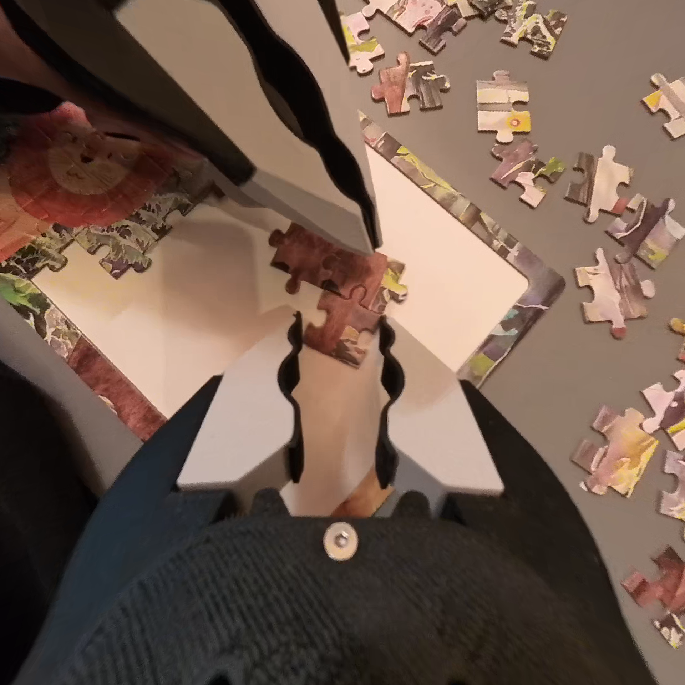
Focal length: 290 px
the surface at (x=391, y=38) depth (from camera):
7 inches
camera range to the surface at (x=309, y=358):
6 inches
depth reading for the surface at (x=624, y=351):
6 inches
